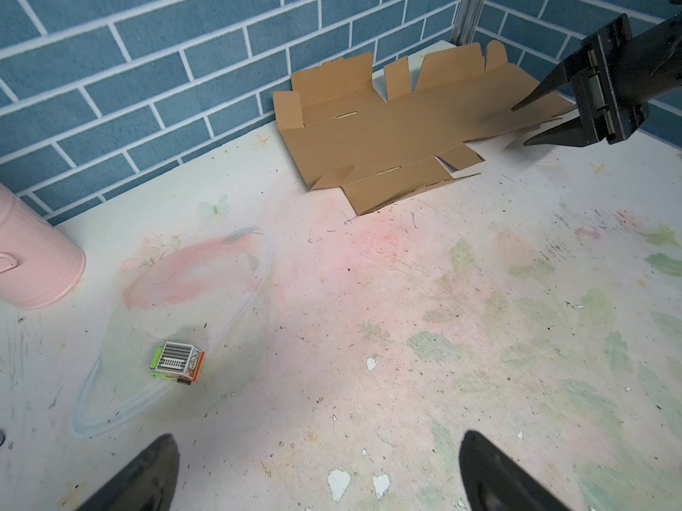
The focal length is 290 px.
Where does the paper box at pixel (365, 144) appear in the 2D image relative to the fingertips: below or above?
The paper box at pixel (365, 144) appears above the fingertips in the 2D image.
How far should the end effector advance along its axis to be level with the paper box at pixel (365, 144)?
43.7 centimetres more.
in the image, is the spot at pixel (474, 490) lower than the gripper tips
Yes.
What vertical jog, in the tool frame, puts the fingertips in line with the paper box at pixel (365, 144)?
Estimate: 6.2 centimetres up.
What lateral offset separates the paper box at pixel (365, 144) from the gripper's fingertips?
That's 8.5 centimetres right.
